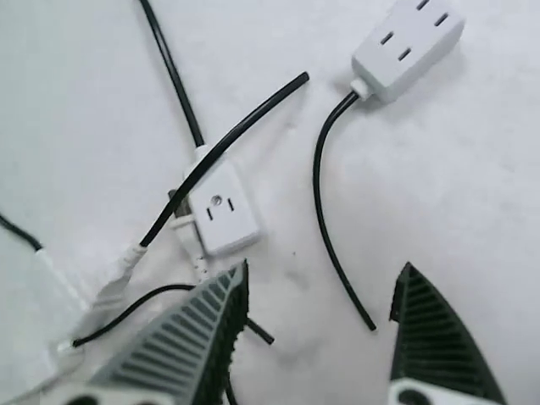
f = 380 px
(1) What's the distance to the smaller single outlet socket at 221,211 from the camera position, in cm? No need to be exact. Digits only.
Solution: 18
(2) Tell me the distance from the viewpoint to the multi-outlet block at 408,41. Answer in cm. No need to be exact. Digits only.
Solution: 16
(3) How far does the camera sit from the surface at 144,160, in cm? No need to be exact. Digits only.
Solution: 20
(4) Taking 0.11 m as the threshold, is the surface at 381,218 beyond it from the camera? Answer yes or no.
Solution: Yes
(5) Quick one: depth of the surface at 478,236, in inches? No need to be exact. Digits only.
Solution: 7
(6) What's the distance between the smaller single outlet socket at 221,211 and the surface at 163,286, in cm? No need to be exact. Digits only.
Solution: 5
